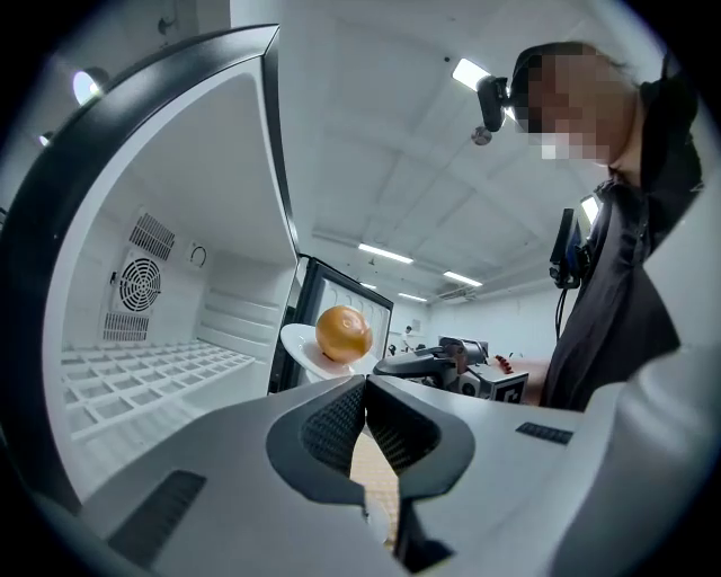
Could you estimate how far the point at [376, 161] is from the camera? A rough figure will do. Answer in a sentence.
The picture puts the point at [376, 161] at a depth of 2.4 metres.
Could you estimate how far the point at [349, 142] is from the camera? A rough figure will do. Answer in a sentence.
The picture puts the point at [349, 142] at a depth of 2.2 metres.
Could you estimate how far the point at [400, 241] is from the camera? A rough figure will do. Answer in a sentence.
The picture puts the point at [400, 241] at a depth of 4.4 metres.
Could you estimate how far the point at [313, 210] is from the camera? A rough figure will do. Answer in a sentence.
The picture puts the point at [313, 210] at a depth of 3.7 metres.
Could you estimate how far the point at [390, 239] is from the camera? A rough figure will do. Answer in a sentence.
The picture puts the point at [390, 239] at a depth of 4.3 metres.
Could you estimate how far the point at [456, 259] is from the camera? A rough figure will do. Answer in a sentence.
The picture puts the point at [456, 259] at a depth of 4.5 metres.
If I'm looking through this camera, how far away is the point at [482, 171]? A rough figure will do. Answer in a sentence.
In this image, the depth of the point at [482, 171] is roughly 2.1 metres.
